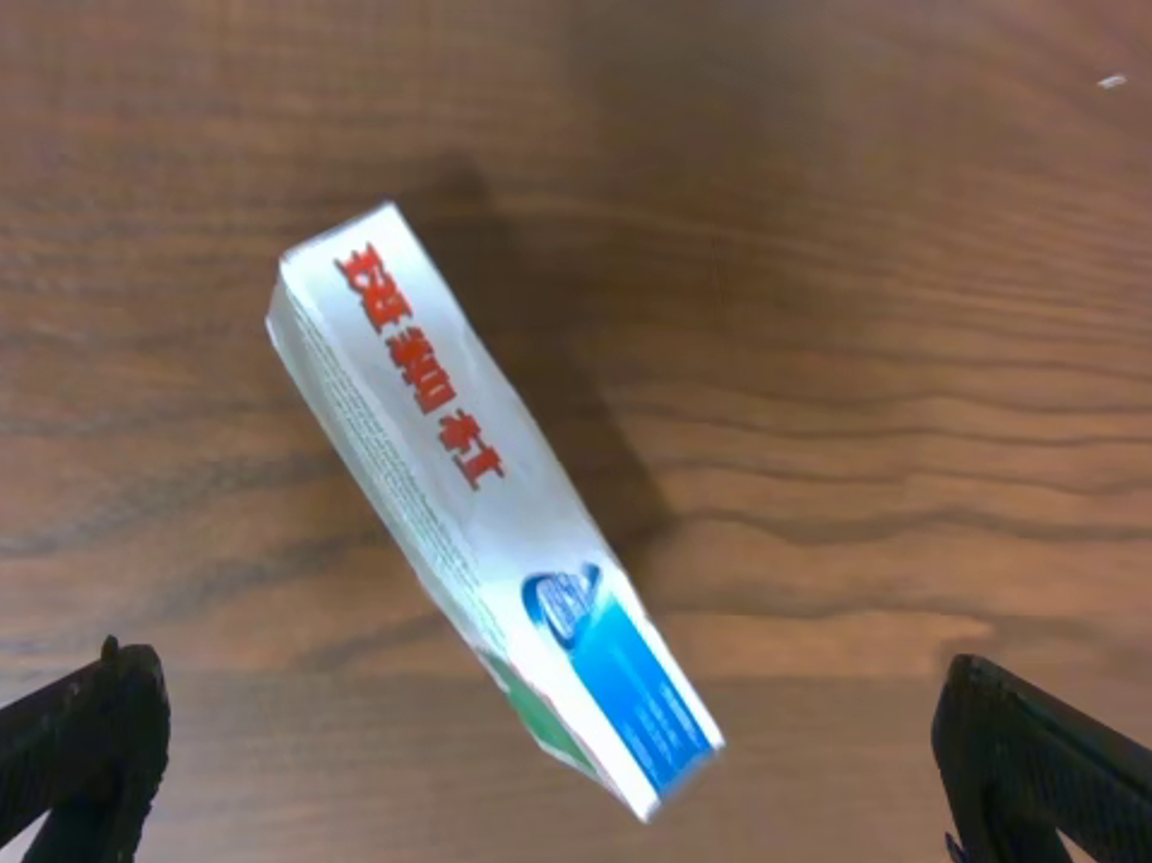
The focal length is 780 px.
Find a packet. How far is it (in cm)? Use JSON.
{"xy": [419, 409], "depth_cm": 13.6}
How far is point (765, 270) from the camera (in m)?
0.220
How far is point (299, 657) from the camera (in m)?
0.175
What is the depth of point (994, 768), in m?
0.083
